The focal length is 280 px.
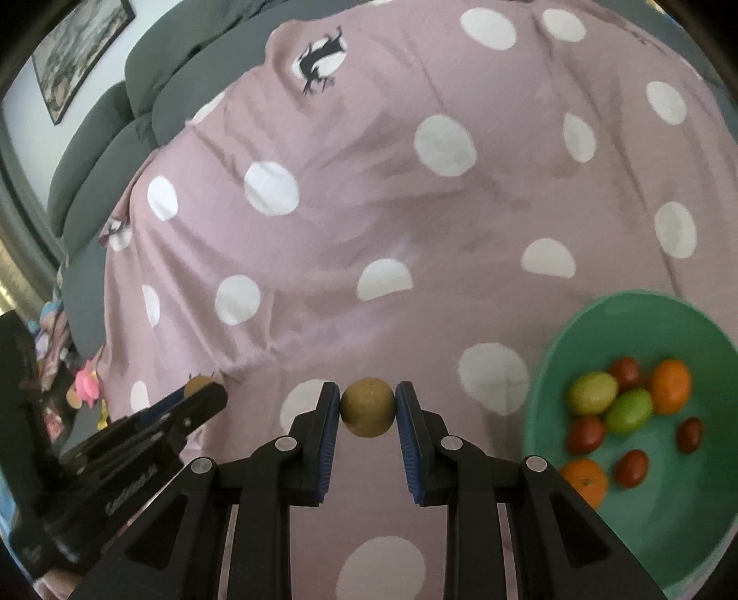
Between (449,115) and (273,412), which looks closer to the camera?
(449,115)

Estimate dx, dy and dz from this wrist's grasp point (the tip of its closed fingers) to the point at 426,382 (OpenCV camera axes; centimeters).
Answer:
(4.9, 2.0, 10.8)

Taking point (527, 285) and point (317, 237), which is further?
point (317, 237)

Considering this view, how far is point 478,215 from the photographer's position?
0.984 feet

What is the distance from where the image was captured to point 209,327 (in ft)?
1.109

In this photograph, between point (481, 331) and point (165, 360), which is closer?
point (481, 331)

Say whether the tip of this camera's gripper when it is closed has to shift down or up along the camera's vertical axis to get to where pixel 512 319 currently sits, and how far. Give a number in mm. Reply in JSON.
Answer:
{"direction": "up", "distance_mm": 34}

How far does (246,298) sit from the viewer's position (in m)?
0.358

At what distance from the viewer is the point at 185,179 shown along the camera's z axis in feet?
0.960

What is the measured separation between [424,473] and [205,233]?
388mm

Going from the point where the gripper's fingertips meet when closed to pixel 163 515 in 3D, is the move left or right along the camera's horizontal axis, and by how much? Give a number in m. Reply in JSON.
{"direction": "left", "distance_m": 0.051}

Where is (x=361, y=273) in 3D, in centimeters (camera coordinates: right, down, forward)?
(-0.7, -5.5, 35.6)

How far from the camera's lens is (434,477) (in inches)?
2.76

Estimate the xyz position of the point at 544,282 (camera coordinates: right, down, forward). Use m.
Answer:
(0.189, -0.037, 0.261)

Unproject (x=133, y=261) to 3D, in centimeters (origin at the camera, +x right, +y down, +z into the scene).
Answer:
(-41.6, -9.7, 37.4)

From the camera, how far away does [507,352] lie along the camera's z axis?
0.224m

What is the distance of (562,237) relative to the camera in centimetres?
28.0

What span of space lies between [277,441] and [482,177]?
1.038 ft

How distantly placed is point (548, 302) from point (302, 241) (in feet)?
0.926

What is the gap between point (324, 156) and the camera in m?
0.267

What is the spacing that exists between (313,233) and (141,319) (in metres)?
0.343

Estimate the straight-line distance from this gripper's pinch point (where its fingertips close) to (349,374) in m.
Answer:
0.166

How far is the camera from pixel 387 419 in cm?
11.4

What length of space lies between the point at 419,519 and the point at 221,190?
39.8 centimetres

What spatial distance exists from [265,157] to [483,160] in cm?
24.3
